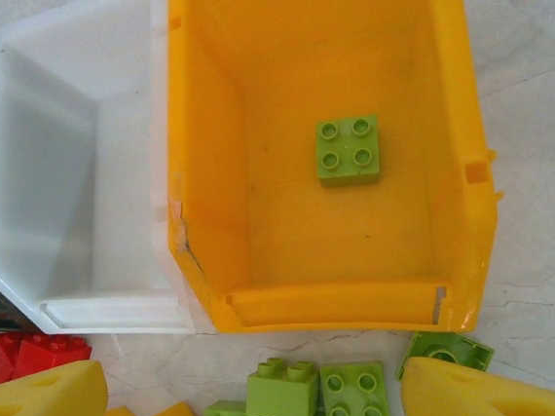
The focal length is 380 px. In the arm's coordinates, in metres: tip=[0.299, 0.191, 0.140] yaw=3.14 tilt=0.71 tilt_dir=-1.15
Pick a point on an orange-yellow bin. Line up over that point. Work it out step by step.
Orange-yellow bin: pixel (329, 293)
Spot straight below the gripper: (330, 337)
Offset right in the picture: about 0.008 m
Offset up in the picture: about 0.023 m
Picture right, in the arm's axes = (cos(yaw), sin(yaw)) = (cos(3.14), sin(3.14)) = (-1.000, 0.002)
Picture up, in the arm's axes = (-sin(yaw), cos(yaw)) = (-0.002, -1.000)
Move = offset right * picture right + offset up * picture up = 0.008 * (-1.000, 0.002) + 0.023 * (-0.002, -1.000) = (-0.008, -0.023) m
New position = tip + move = (0.299, 0.191) + (-0.008, -0.023) = (0.291, 0.168) m
Length of the move = sqrt((-0.008)^2 + (-0.023)^2) = 0.024 m
Already lined up (within 0.02 m)? 0.024 >= 0.02, so no
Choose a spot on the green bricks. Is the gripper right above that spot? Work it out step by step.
Green bricks: pixel (329, 414)
Spot straight below the gripper: (330, 337)
Offset right in the picture: about 0.000 m
Offset up in the picture: about -0.037 m
Picture right, in the arm's axes = (cos(yaw), sin(yaw)) = (cos(3.14), sin(3.14)) = (-1.000, 0.002)
Picture up, in the arm's axes = (-sin(yaw), cos(yaw)) = (-0.002, -1.000)
Move = offset right * picture right + offset up * picture up = 0.000 * (-1.000, 0.002) + (-0.037) * (-0.002, -1.000) = (0.000, 0.037) m
New position = tip + move = (0.299, 0.191) + (0.000, 0.037) = (0.299, 0.228) m
Length of the move = sqrt(0.000^2 + 0.037^2) = 0.037 m
Lined up (within 0.02 m)? 0.037 >= 0.02, so no
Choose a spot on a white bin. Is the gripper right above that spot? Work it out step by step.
White bin: pixel (67, 195)
Spot straight below the gripper: (330, 337)
Offset right in the picture: about -0.165 m
Offset up in the picture: about 0.093 m
Picture right, in the arm's axes = (cos(yaw), sin(yaw)) = (cos(3.14), sin(3.14)) = (-1.000, 0.002)
Picture up, in the arm's axes = (-sin(yaw), cos(yaw)) = (-0.002, -1.000)
Move = offset right * picture right + offset up * picture up = -0.165 * (-1.000, 0.002) + 0.093 * (-0.002, -1.000) = (0.165, -0.093) m
New position = tip + move = (0.299, 0.191) + (0.165, -0.093) = (0.464, 0.098) m
Length of the move = sqrt(0.165^2 + (-0.093)^2) = 0.189 m
Lined up (within 0.02 m)? 0.189 >= 0.02, so no
